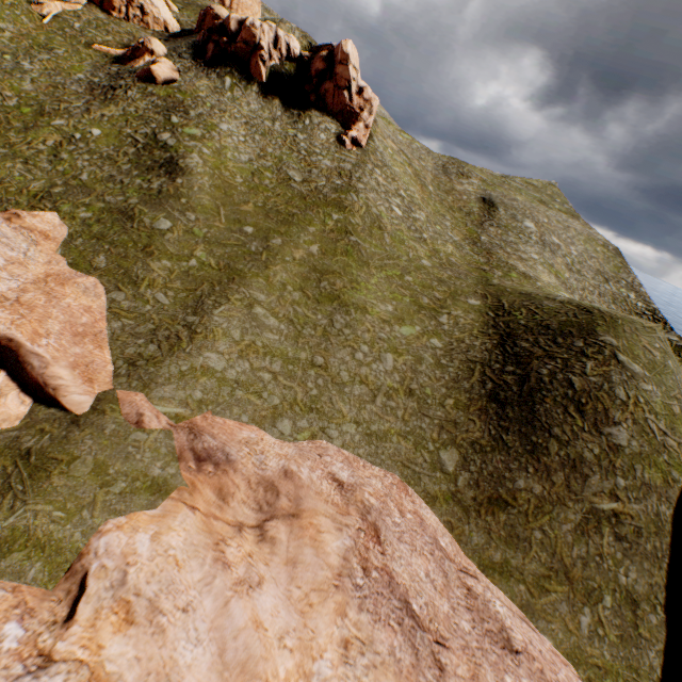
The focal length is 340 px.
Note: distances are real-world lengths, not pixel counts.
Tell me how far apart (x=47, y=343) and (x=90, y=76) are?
1500 inches

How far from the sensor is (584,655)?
16.5m

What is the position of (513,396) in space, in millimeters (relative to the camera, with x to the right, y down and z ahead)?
(11624, 3779, 23031)

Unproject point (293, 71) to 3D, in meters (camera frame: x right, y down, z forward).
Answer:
(-6.10, -34.60, 43.84)

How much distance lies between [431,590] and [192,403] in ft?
47.9

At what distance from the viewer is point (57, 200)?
26422mm

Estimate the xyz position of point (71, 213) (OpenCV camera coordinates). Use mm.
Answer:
(-20442, -9674, 25906)

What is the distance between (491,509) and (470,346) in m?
11.5

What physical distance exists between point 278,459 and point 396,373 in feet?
34.3

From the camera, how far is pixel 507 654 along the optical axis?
46.7 ft

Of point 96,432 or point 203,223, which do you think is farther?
point 203,223

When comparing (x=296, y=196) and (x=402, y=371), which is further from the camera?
(x=296, y=196)

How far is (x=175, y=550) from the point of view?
1384 cm

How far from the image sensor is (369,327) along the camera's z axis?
84.6ft

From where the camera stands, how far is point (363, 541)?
51.2ft

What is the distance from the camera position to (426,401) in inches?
913

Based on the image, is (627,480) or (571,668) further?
(627,480)

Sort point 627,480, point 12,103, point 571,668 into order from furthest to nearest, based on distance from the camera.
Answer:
point 12,103
point 627,480
point 571,668

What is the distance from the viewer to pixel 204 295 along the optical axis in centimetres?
2348

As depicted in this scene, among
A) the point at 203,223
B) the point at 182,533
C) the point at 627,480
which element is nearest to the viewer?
the point at 182,533

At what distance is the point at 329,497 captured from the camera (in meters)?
16.7

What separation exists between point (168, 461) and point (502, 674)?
661 inches

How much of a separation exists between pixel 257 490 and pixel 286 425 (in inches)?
156
